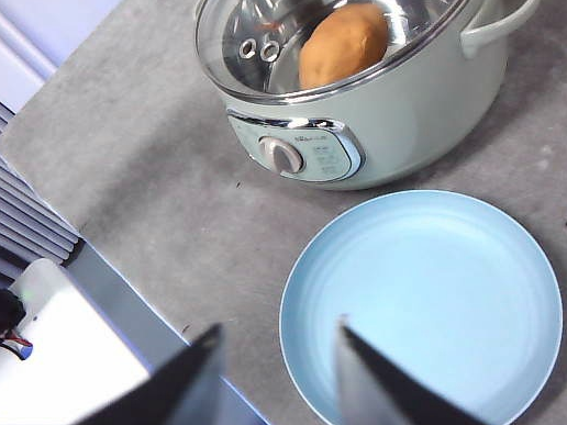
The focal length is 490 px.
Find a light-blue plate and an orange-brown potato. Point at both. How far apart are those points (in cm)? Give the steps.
Light-blue plate: pixel (436, 275), depth ≈ 38.3 cm
Orange-brown potato: pixel (348, 43), depth ≈ 40.0 cm
Difference across the image ≈ 19.7 cm
Depth difference = 40.0 − 38.3 = 1.7 cm
Total distance = √(difference across the image² + depth difference²) = √(19.7² + 1.7²) = 19.8 cm
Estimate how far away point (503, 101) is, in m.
0.43
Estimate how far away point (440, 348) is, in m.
0.36
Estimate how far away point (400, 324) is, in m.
0.38
